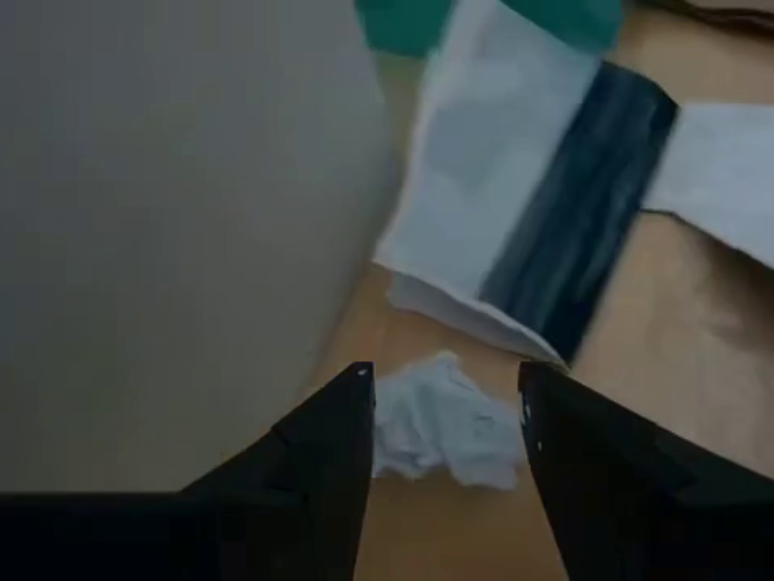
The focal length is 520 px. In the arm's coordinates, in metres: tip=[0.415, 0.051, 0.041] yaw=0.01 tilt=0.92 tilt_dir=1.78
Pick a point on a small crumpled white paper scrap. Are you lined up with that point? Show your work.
Small crumpled white paper scrap: pixel (442, 436)
Where the gripper would land, going straight down: (465, 409)
Gap right in the image ≈ -0.005 m
Gap up in the image ≈ -0.006 m
Image right, in the arm's axes = (cos(yaw), sin(yaw)) = (cos(0.01), sin(0.01)) = (1.000, 0.010)
Image up, in the arm's axes = (-sin(yaw), cos(yaw)) = (-0.010, 1.000)
Move = gap right × image right + gap up × image up = -0.005 × (1.000, 0.010) + (-0.006) × (-0.010, 1.000) = (-0.005, -0.006) m
New position = tip + move = (0.415, 0.051) + (-0.005, -0.006) = (0.410, 0.045) m
Distance to move = √((-0.005)² + (-0.006)²) = 0.008 m
Lined up (within 0.02 m)? 0.008 < 0.02, so yes
